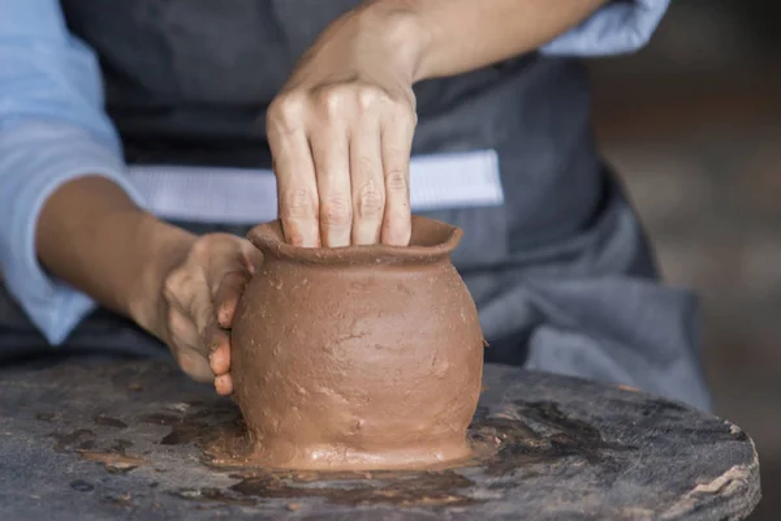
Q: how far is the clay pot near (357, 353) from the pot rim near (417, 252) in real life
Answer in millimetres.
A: ~62 millimetres
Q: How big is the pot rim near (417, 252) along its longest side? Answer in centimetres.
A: ~10.9 centimetres
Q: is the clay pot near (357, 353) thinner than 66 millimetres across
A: no
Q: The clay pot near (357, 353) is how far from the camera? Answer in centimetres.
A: ~103.6 centimetres
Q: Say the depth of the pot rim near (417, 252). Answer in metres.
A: ~1.038 metres
